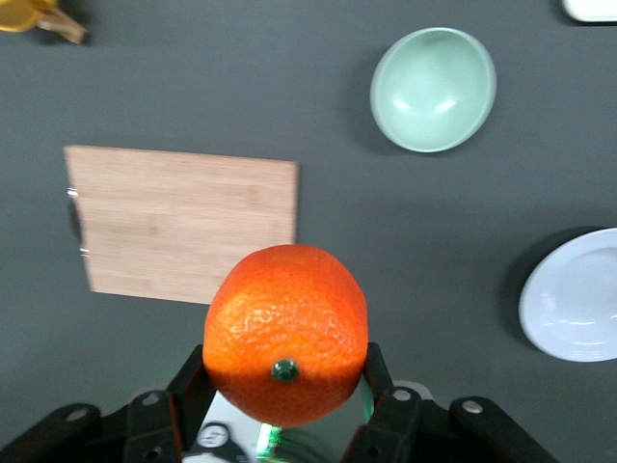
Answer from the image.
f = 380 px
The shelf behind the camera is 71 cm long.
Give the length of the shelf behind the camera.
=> The shelf is 71 cm long.
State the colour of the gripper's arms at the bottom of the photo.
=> The gripper's arms are black.
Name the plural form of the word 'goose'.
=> Geese
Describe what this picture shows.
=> A gripper holds an orange above a grey surface with a wooden board, a bowl and a white dish on it.
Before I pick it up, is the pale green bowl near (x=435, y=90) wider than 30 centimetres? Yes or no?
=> No.
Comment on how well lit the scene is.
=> The scene is evenly lit, with soft shadows beside the objects.
